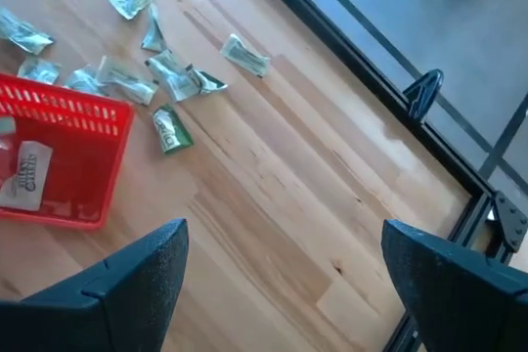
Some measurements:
To be in line with the red perforated plastic basket at 74,121, the fingertips should slide seven inches to the left.
The Euclidean distance from the gripper fingertips to the packet at 255,63 is thirteen inches.
Relative to the camera, the red perforated plastic basket at 74,121 sits at a depth of twelve inches.
